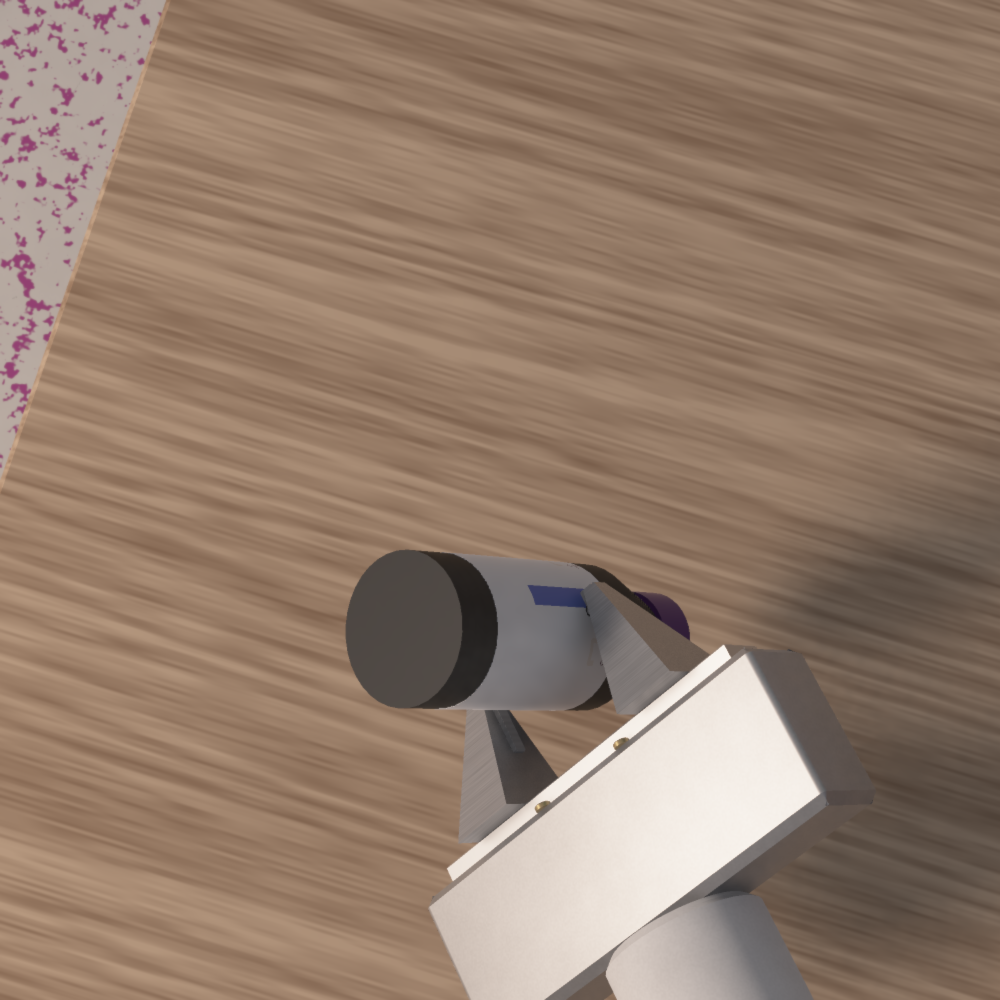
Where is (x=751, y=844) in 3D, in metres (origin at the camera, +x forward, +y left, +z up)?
(0.694, -0.067, -0.092)

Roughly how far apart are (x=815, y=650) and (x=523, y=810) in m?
0.142

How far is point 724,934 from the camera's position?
699 millimetres

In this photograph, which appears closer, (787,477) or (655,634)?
(655,634)

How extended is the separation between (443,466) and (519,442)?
2.7 cm

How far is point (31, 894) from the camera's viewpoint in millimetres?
832

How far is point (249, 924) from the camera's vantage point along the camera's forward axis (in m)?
0.831

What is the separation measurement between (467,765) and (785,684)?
112 millimetres

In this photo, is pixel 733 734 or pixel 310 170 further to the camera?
pixel 310 170

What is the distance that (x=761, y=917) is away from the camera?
0.710 meters

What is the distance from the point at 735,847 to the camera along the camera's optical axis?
0.698 metres

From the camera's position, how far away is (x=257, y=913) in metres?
0.831

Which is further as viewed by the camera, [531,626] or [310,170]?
[310,170]

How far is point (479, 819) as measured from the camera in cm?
75.5

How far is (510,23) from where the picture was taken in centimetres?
88.7

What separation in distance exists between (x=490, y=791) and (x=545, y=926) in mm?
43

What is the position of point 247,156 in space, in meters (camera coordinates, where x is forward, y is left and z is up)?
(0.877, 0.086, 0.116)

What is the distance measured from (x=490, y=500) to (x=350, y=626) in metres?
0.132

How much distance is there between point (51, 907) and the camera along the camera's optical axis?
2.726 feet

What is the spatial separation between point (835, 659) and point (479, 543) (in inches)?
4.84

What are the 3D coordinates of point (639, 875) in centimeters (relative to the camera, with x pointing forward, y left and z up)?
(71.8, -3.9, -10.4)
